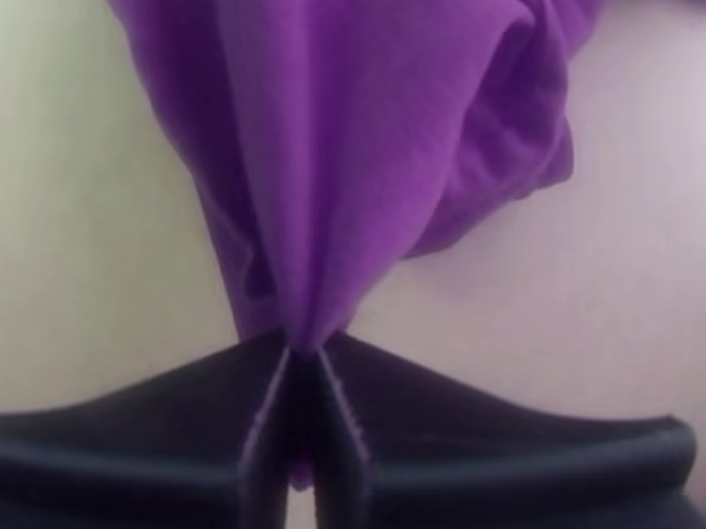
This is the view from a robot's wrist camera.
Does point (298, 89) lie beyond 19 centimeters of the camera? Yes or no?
No.
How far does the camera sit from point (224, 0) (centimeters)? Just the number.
11.6
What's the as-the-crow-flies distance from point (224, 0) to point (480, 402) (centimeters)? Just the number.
10.4
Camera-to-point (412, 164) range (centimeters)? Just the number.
11.4
